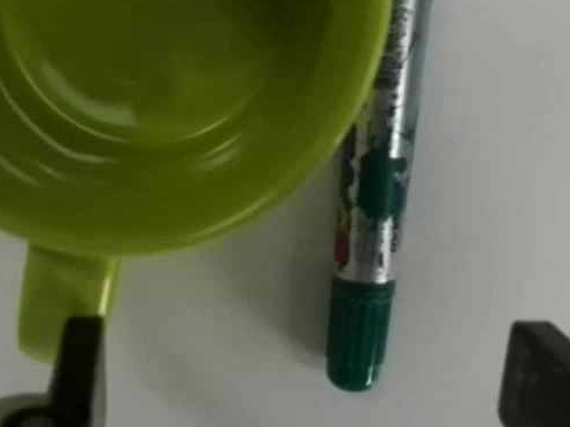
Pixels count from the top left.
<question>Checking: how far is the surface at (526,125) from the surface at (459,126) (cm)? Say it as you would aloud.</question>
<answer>two centimetres</answer>
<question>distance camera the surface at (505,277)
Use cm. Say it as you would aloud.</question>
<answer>twenty-five centimetres</answer>
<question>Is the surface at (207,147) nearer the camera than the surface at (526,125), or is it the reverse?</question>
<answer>the surface at (207,147)</answer>
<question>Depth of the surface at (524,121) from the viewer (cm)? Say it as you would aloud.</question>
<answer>twenty-four centimetres</answer>
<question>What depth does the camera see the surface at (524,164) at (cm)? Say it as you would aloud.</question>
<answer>twenty-four centimetres</answer>
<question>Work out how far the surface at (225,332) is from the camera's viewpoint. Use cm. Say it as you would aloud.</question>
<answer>twenty-five centimetres</answer>
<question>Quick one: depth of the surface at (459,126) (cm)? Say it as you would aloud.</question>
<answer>twenty-four centimetres</answer>
